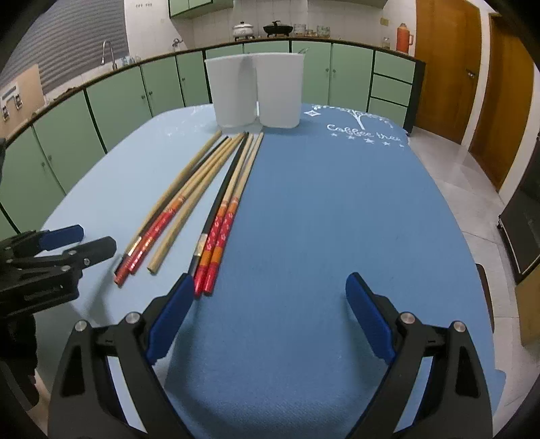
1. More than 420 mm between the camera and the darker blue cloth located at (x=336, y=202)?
no
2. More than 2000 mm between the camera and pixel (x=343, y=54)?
no
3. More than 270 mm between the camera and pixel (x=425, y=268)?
no
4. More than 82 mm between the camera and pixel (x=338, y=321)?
yes
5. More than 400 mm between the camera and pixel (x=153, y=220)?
no
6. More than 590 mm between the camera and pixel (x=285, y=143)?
no
